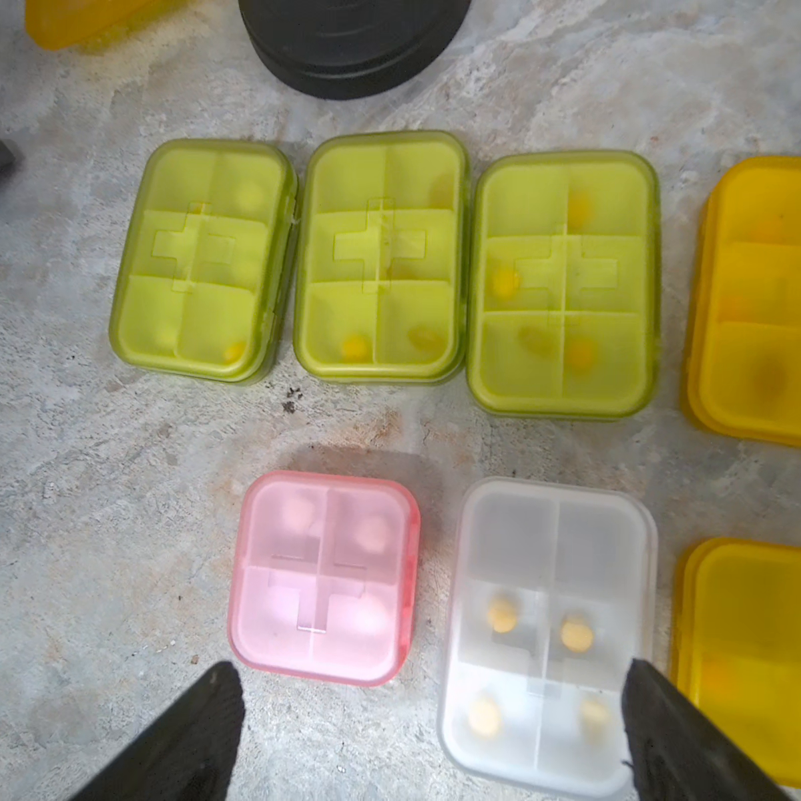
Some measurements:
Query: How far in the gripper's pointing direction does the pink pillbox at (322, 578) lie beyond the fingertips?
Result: 6.5 cm
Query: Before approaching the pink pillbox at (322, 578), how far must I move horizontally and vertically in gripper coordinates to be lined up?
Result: left: 3.9 cm, then down: 3.6 cm
